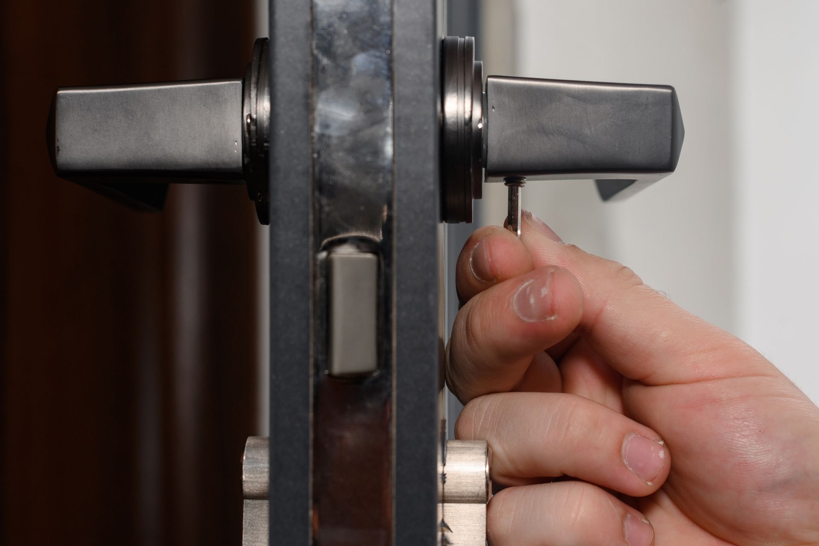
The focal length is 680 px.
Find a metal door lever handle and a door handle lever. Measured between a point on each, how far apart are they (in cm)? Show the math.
Metal door lever handle: at (550, 132), depth ~ 19.0 cm
Door handle lever: at (164, 136), depth ~ 19.2 cm
Offset in the image plane ~ 10.8 cm
Depth offset = 19.2 - 19.0 = 0.2 cm
Total distance = sqrt(offset in the image plane**2 + depth offset**2) = sqrt(10.8**2 + 0.2**2) = 10.8 cm
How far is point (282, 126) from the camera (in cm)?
16.6
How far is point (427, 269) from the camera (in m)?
0.17
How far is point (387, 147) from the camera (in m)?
0.17
